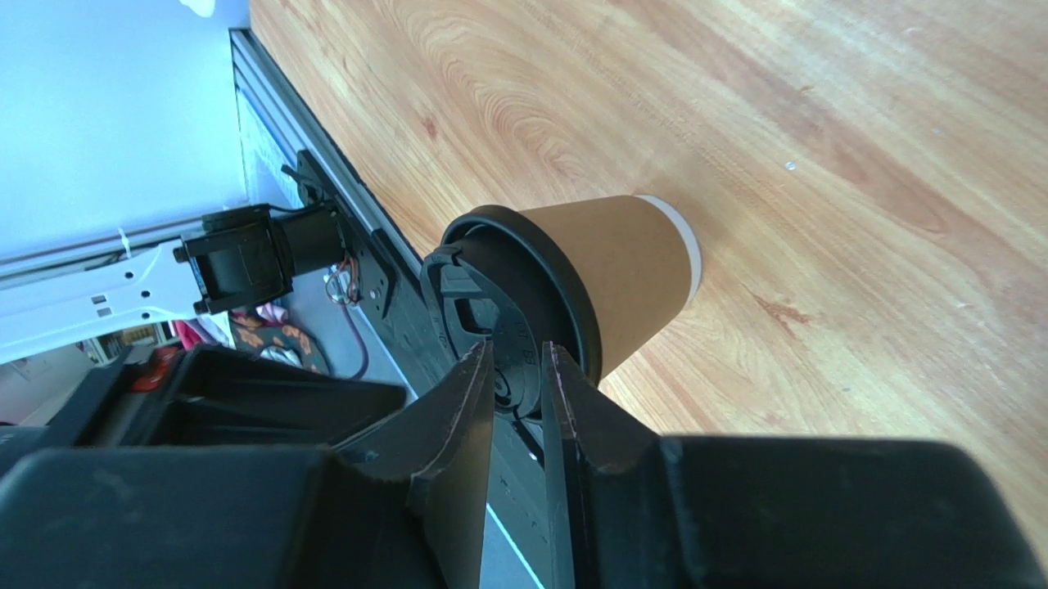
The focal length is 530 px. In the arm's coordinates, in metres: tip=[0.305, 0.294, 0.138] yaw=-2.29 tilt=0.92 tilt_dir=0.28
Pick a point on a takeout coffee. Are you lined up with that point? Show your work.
Takeout coffee: pixel (615, 264)
Spot straight below the gripper: (734, 248)
Offset right in the picture: about -0.016 m
Offset up in the picture: about 0.005 m, after correcting for the viewing angle (in raw pixels, the point is below the landing spot)
Picture right, in the arm's axes = (cos(yaw), sin(yaw)) = (cos(-2.29), sin(-2.29)) = (-0.659, -0.752)
Picture up, in the arm's axes = (-sin(yaw), cos(yaw)) = (0.752, -0.659)
Move = offset right * picture right + offset up * picture up = -0.016 * (-0.659, -0.752) + 0.005 * (0.752, -0.659) = (0.014, 0.009) m
Goal = tip + move = (0.305, 0.294) + (0.014, 0.009) = (0.319, 0.303) m
Distance to move = sqrt(0.014^2 + 0.009^2) = 0.017 m
Lined up (within 0.02 m)? 0.017 < 0.02, so yes
